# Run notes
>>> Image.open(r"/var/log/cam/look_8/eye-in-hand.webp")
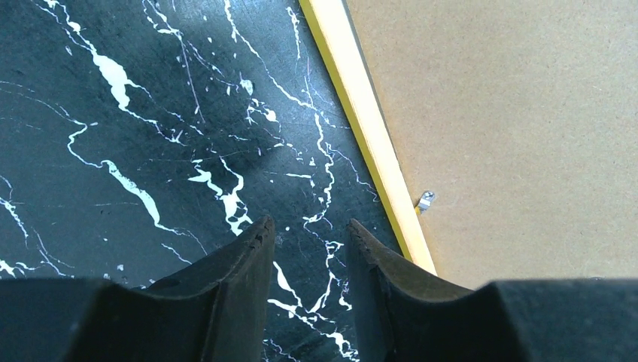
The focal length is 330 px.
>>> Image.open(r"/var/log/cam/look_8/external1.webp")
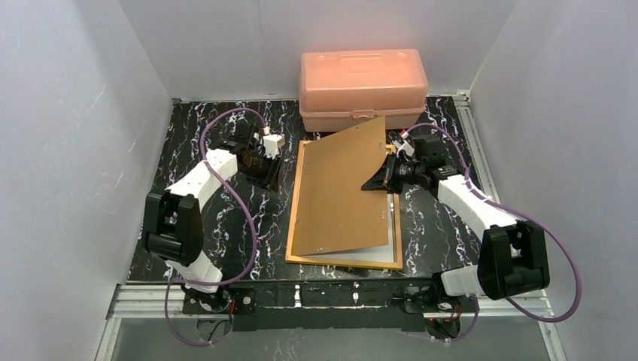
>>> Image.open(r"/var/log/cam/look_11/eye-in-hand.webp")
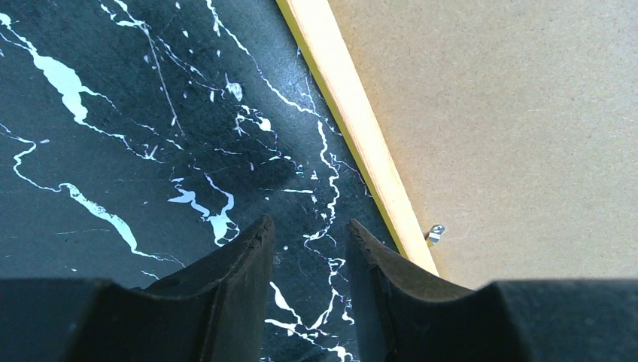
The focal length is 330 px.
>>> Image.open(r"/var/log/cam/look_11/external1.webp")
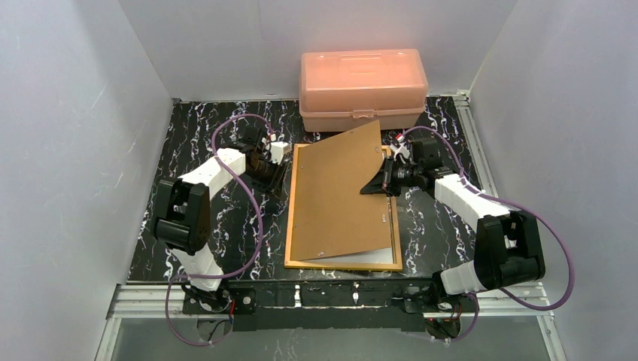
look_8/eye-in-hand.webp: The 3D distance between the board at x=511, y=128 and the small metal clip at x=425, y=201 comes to 72 millimeters.
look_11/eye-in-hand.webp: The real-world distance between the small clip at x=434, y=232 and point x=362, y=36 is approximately 138 millimeters.
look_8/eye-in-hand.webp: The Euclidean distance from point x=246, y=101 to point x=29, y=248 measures 156 millimeters.
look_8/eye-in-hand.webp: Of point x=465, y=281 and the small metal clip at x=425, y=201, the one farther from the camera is point x=465, y=281.
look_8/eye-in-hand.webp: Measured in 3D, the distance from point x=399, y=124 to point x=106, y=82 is 166 millimeters.
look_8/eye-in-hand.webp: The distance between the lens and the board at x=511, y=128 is 189 millimeters.
